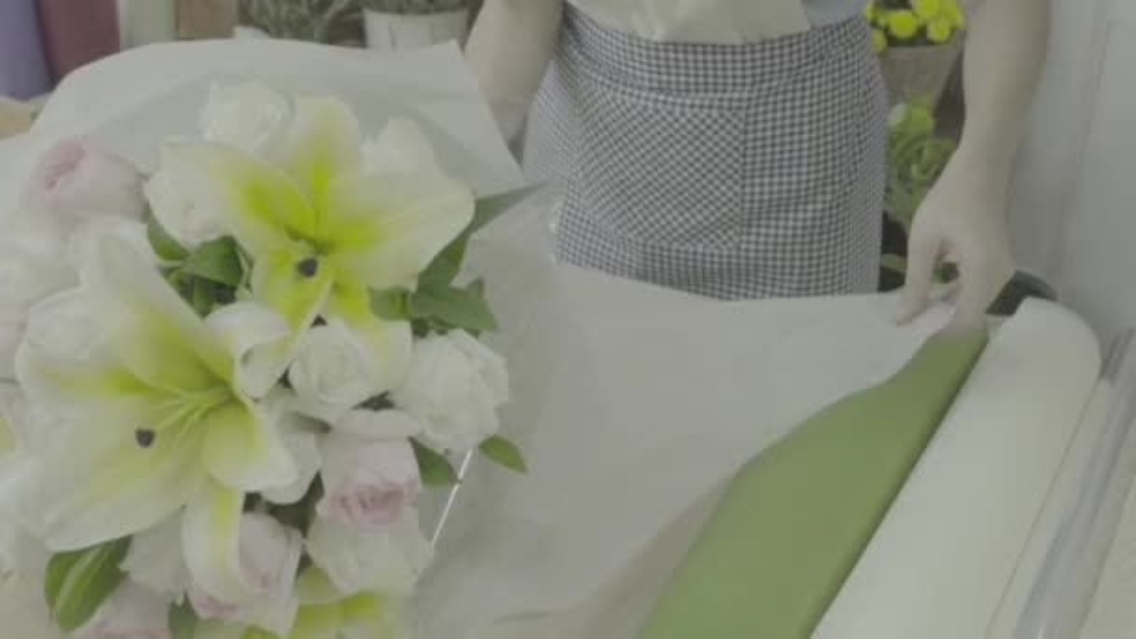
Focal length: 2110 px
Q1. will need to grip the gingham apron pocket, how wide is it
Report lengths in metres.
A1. 0.17

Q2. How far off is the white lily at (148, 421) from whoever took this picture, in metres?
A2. 1.21

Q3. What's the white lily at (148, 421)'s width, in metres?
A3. 0.21

